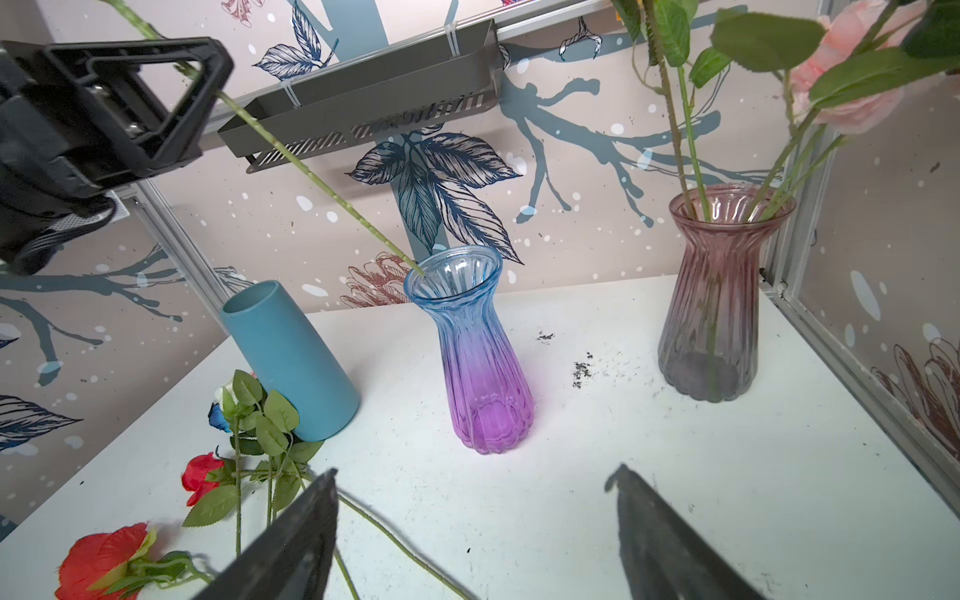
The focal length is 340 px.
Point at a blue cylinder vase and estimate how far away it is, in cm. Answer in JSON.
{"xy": [288, 355], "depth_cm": 42.2}
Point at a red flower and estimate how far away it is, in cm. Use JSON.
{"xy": [195, 482], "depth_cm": 43.3}
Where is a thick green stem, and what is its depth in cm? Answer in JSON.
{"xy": [705, 203], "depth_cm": 33.9}
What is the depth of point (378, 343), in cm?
65.8
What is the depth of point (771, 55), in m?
0.186
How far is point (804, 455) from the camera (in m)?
0.330
